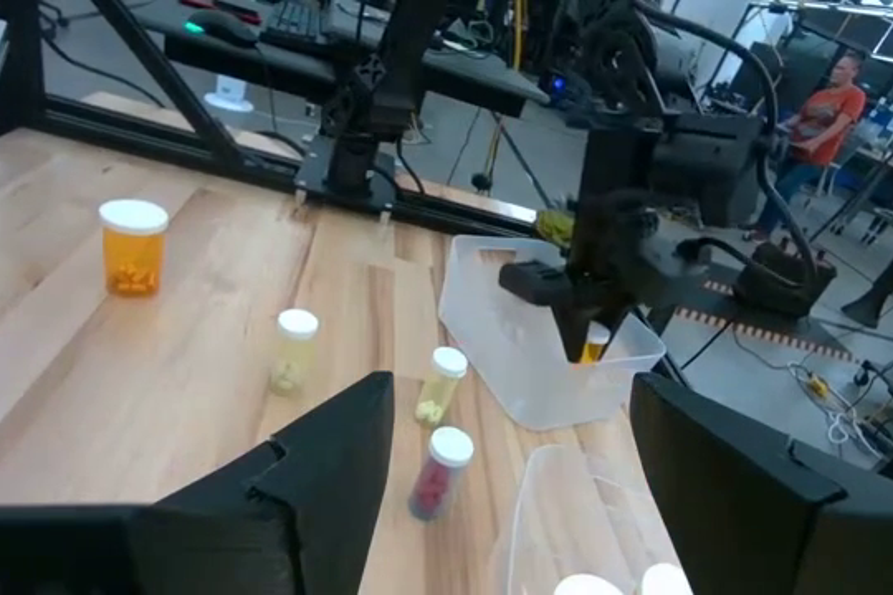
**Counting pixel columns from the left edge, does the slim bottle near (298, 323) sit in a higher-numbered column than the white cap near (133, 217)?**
Yes

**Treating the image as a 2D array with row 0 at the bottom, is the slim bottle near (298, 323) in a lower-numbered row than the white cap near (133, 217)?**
Yes

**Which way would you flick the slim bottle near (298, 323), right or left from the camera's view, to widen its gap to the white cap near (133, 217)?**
Right

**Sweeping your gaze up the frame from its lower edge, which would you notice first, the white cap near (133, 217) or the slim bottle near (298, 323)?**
The slim bottle

